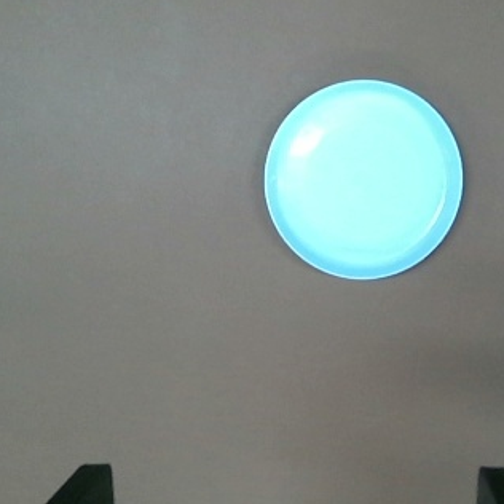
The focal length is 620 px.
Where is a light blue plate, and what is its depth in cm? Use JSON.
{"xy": [362, 166], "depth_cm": 58.9}
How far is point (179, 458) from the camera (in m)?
0.645
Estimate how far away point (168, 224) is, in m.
0.614
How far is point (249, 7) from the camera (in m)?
0.583
